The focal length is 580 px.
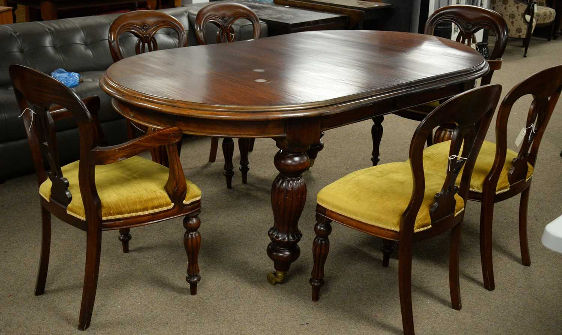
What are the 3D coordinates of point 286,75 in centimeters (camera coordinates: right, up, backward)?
(2, 35, -220)

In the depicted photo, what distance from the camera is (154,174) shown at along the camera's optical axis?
2.04m

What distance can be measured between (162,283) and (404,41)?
5.41 feet

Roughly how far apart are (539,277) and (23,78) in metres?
1.99

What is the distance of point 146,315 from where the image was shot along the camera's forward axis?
202cm

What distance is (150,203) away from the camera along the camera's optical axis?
1.89m

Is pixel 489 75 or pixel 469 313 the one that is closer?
pixel 469 313

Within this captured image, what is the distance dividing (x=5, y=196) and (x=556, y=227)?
268 centimetres

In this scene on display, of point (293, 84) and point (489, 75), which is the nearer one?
point (293, 84)

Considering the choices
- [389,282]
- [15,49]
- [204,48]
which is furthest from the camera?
[15,49]

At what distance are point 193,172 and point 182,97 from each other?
4.52 feet

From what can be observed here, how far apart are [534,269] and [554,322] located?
1.18ft

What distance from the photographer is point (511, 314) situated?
2.04 meters

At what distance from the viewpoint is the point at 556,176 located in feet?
10.6

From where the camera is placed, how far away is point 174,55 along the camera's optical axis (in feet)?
8.33

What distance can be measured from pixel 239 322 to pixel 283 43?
4.63 ft

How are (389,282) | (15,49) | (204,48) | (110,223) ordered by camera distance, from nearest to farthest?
1. (110,223)
2. (389,282)
3. (204,48)
4. (15,49)

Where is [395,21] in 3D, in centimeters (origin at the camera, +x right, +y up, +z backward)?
(104, 133, -530)

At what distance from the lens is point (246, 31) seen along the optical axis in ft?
13.6

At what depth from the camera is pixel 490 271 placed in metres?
2.19

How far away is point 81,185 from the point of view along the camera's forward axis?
1790 millimetres

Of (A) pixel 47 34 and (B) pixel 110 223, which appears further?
(A) pixel 47 34

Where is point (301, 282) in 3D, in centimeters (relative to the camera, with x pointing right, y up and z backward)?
(8, -44, -222)
